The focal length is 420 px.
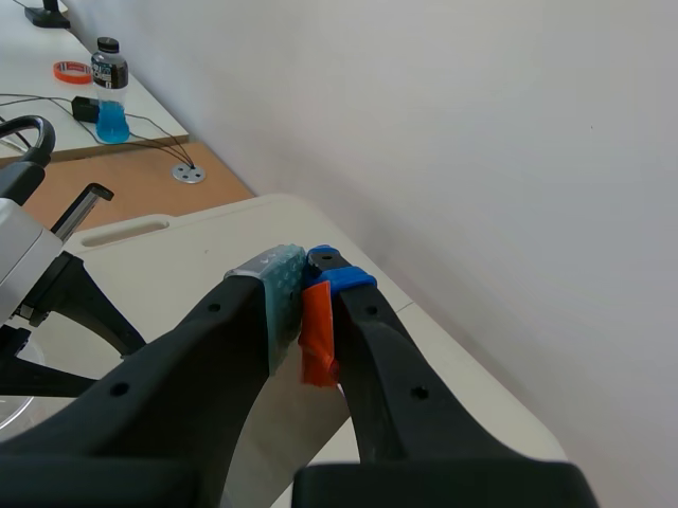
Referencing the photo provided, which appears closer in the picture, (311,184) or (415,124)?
(415,124)

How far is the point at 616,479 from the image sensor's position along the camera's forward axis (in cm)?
58.9

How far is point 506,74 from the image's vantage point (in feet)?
1.720

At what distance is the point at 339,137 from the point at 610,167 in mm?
433

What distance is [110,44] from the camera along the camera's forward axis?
2.694ft

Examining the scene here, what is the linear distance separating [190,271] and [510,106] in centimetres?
45.2

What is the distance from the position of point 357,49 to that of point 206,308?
2.191ft

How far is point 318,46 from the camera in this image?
0.715 meters

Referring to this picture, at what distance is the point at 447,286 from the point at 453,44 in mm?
364

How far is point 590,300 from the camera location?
54.0 centimetres

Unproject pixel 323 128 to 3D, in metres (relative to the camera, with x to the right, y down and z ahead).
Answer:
(-0.041, -0.228, 0.769)

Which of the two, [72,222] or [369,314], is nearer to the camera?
[369,314]

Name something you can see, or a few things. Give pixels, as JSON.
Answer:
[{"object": "orange handle", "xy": [316, 350]}]

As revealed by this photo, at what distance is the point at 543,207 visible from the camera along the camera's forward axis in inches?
21.43

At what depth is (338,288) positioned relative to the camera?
10.3 cm

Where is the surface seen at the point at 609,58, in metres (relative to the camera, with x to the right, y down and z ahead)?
(0.289, -0.212, 0.448)

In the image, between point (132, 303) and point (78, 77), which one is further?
point (78, 77)

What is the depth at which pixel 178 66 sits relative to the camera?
1.038 meters
